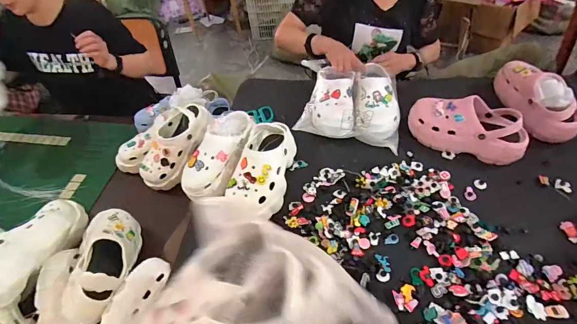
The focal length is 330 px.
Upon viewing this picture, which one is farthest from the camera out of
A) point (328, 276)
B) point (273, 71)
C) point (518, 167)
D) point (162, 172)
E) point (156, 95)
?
point (273, 71)

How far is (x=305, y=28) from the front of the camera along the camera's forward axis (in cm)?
106.5

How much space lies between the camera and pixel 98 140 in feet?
3.59

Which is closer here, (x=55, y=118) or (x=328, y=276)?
(x=328, y=276)

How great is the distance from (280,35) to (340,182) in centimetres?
57.7

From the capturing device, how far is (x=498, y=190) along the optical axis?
717 mm

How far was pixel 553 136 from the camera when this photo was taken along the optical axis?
766mm

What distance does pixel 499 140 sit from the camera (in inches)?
28.71

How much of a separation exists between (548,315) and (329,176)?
466mm

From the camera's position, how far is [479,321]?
1.797 ft

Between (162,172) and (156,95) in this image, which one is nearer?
(162,172)

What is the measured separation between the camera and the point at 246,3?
8.086 ft

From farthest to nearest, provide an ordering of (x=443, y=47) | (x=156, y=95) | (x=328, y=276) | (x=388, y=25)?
(x=443, y=47)
(x=156, y=95)
(x=388, y=25)
(x=328, y=276)

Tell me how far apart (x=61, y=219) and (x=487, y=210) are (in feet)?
2.95

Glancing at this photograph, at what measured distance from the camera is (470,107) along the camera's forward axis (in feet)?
2.42

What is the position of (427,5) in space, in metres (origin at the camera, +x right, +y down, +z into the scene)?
(0.448, -0.504, 1.062)

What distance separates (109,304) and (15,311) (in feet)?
0.64

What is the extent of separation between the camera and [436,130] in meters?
0.79

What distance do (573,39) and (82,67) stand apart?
1.82 m

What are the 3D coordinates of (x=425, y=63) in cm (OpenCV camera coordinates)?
(46.2, -33.4, 111.2)

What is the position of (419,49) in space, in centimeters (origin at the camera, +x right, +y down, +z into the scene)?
(44.7, -38.4, 112.4)

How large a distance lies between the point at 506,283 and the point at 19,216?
1168 mm

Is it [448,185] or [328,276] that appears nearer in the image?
[328,276]
